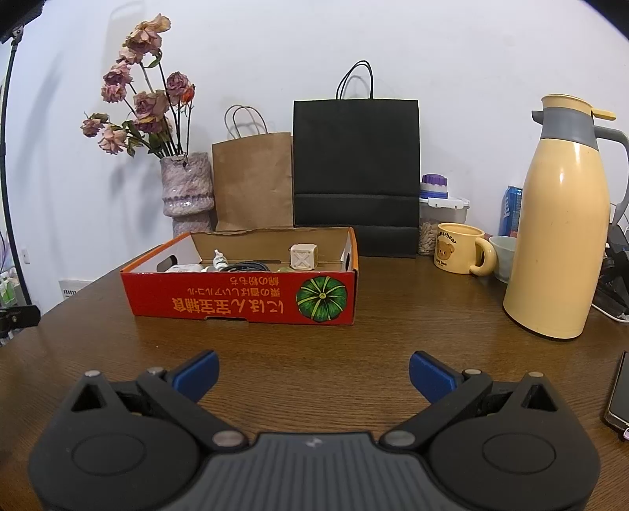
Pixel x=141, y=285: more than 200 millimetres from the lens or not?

Yes.

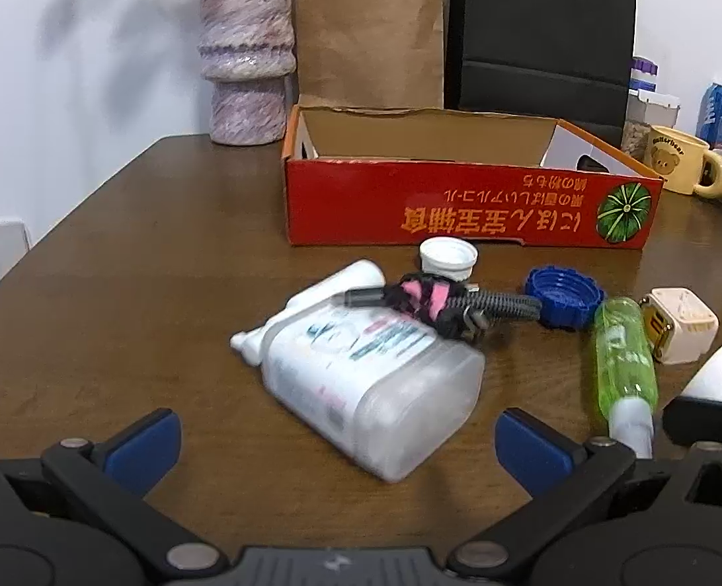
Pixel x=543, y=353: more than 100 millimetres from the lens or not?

Yes.

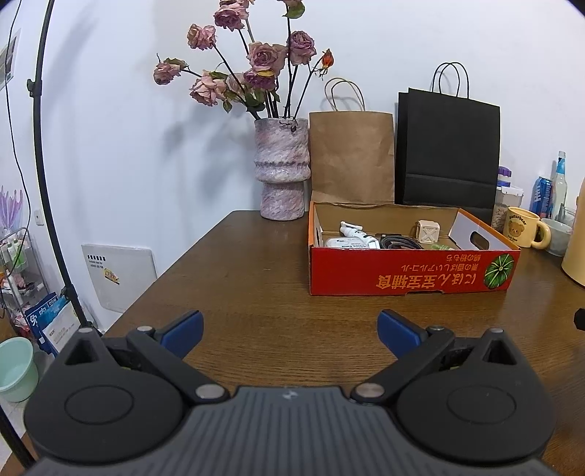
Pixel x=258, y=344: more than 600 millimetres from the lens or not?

No.

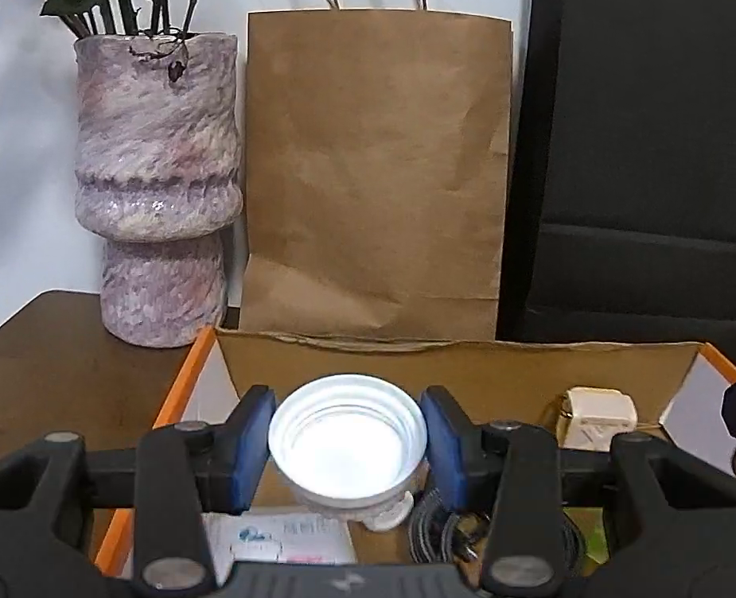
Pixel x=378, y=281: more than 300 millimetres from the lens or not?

Yes.

